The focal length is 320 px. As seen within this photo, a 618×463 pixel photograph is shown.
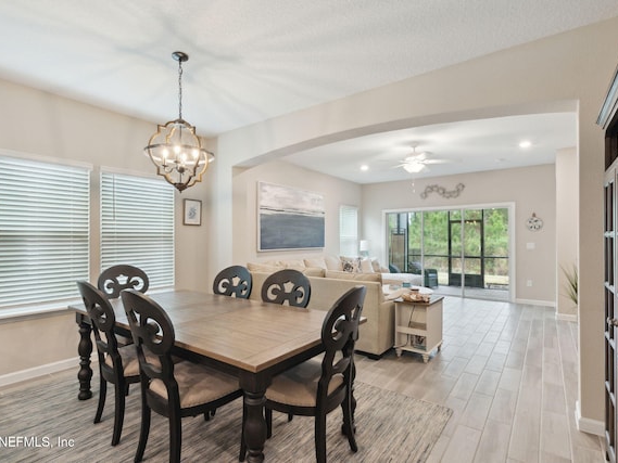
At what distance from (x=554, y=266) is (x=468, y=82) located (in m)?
5.40

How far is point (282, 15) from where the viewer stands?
6.88ft

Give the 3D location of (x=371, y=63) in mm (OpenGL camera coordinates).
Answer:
(521, 1398, -2681)

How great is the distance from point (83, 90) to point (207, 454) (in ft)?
11.2

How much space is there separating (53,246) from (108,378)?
180 centimetres

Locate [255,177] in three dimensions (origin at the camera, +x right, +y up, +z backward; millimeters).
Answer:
(-912, 926, -5457)

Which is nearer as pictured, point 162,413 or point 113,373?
point 162,413

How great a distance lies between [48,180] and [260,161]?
2.30 m

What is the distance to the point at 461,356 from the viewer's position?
3667 millimetres

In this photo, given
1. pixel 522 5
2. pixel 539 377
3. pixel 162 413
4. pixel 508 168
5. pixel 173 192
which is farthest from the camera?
pixel 508 168

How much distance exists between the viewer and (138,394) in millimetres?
2758

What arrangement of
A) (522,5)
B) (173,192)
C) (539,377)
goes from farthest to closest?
1. (173,192)
2. (539,377)
3. (522,5)

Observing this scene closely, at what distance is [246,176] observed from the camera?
468cm

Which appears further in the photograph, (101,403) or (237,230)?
(237,230)

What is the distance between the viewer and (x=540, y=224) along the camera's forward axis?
647 cm

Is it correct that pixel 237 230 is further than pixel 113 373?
Yes

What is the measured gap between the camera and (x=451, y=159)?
5960 mm

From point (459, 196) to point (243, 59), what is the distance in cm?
616

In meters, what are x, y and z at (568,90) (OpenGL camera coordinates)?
(1.81, 0.99, -2.29)

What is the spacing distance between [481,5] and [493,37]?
0.41 metres

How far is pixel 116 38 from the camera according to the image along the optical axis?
2.30 meters

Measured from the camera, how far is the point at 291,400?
1.73 meters

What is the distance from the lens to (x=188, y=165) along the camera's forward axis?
266cm
